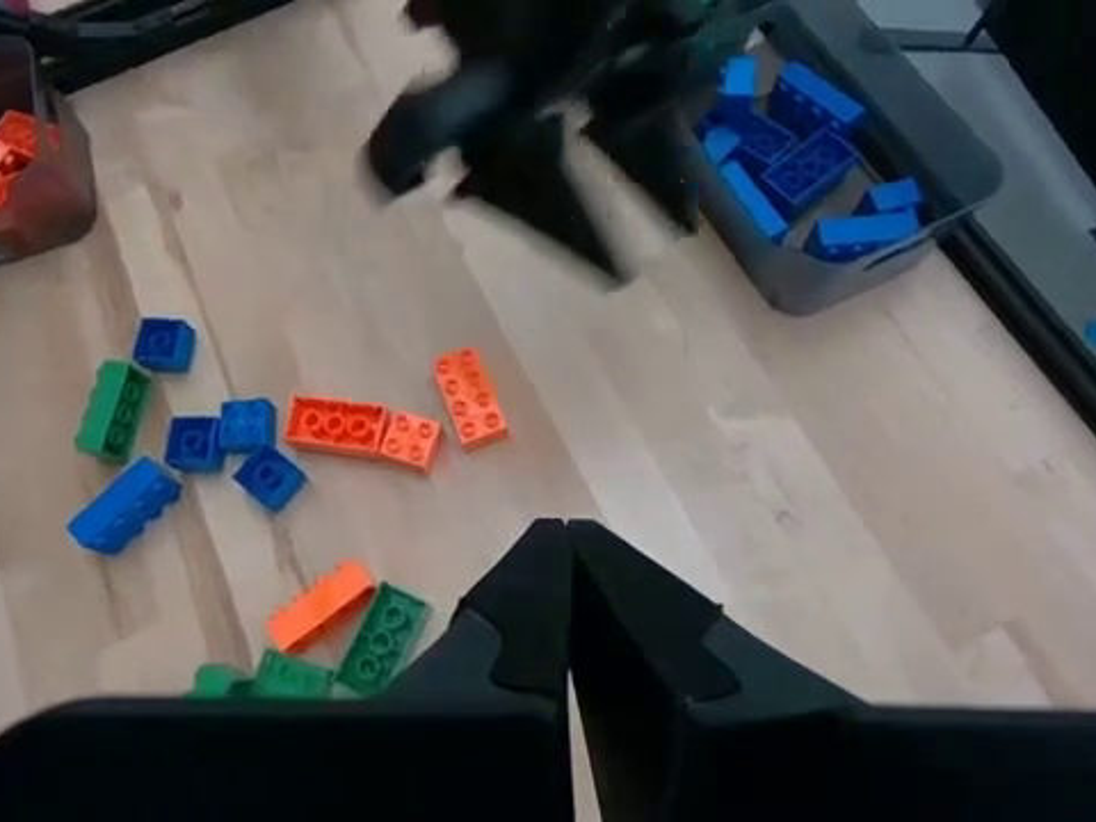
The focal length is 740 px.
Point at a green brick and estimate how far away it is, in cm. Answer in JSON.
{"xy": [293, 677], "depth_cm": 42.9}
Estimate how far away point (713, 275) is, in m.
0.522
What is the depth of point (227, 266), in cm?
55.8
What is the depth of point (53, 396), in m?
0.531
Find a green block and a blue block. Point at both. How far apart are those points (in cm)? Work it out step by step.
Green block: at (124, 387), depth ≈ 50.0 cm
Blue block: at (144, 489), depth ≈ 46.7 cm
Gap in the image plane ≈ 7.3 cm
Depth gap = 50.0 − 46.7 = 3.3 cm
Distance = √(gap in the image plane² + depth gap²) = √(7.3² + 3.3²) = 8.0 cm
